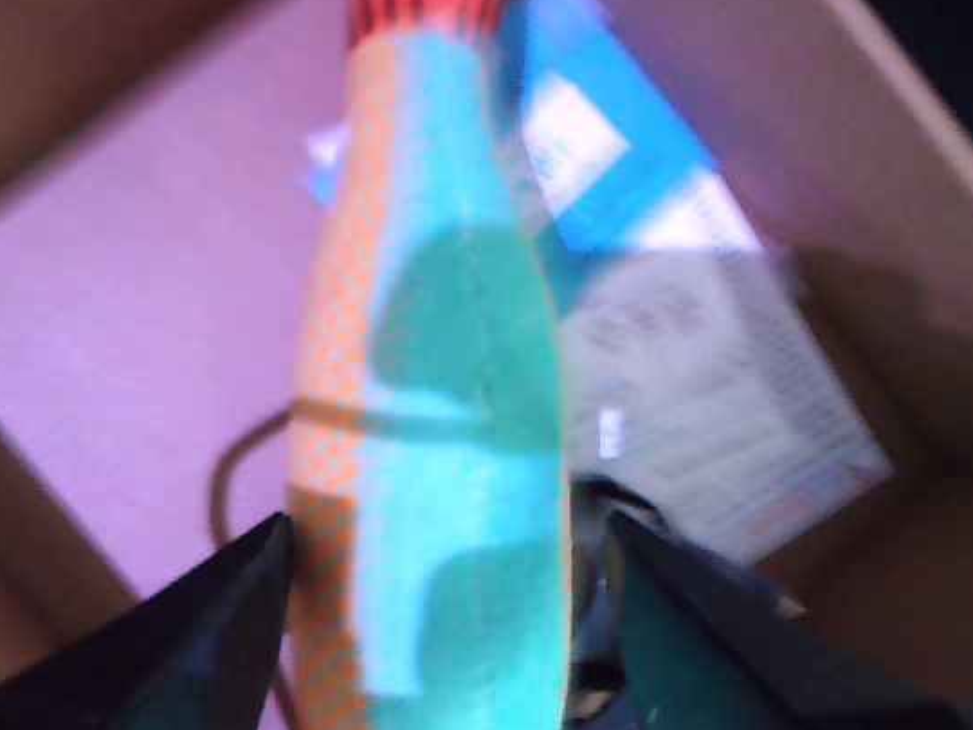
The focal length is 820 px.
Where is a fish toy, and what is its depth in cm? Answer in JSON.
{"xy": [435, 433], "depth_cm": 12.7}
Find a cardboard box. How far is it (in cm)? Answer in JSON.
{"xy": [118, 291], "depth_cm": 19.3}
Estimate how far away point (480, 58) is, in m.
0.161
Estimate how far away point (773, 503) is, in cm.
20.5
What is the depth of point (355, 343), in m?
0.133
